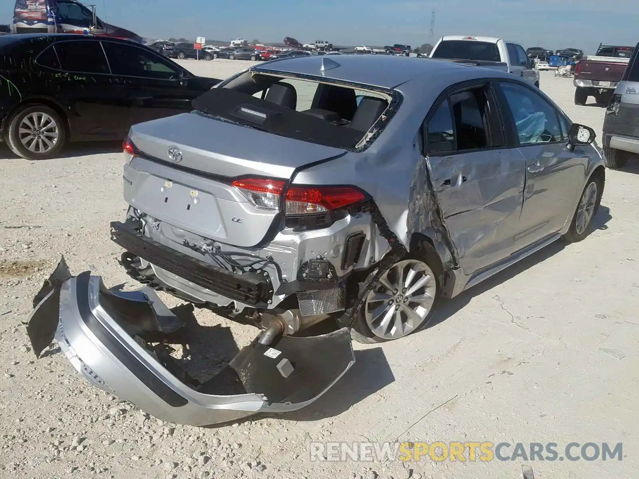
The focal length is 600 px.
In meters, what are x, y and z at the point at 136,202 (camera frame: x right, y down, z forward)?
(-1.08, -0.22, 3.57)

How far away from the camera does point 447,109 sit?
389cm

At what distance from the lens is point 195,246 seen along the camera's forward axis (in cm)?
329

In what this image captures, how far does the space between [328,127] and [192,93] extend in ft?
21.4

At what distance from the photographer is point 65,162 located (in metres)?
8.13

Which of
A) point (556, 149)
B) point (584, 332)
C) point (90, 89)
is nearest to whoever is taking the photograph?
point (584, 332)

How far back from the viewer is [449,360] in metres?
3.75

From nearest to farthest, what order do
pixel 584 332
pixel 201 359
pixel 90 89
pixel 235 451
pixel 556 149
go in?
1. pixel 235 451
2. pixel 201 359
3. pixel 584 332
4. pixel 556 149
5. pixel 90 89

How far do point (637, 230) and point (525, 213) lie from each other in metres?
2.58

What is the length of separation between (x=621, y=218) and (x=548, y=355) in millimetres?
3781

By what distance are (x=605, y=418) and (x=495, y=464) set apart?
81cm

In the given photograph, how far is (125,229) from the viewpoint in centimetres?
363

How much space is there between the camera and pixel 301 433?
3012 millimetres

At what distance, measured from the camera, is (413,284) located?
3.81 meters

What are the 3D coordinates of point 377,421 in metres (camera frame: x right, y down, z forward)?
(0.30, 0.95, 3.14)

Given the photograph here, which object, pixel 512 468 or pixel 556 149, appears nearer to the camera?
pixel 512 468

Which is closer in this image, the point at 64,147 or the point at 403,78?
the point at 403,78

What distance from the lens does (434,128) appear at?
148 inches

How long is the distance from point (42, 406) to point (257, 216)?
146cm

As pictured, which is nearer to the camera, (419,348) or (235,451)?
(235,451)

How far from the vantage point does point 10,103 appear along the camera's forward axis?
300 inches

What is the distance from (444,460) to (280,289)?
1.16 m

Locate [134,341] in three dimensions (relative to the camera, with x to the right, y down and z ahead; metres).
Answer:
(-0.83, 0.46, 2.71)
